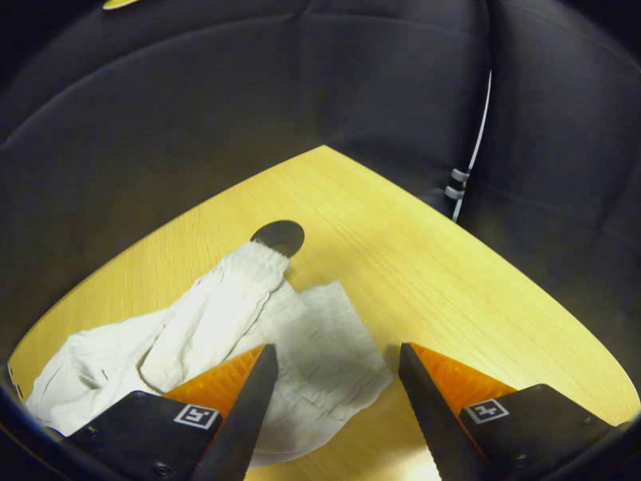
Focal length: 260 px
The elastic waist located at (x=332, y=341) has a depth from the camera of 15.9 cm.
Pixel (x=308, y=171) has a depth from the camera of 31.2 cm.
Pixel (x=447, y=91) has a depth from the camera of 30.7 cm.
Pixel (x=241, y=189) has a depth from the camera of 30.9 cm.
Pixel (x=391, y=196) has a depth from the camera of 25.7 cm.
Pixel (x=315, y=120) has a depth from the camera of 29.8 cm.
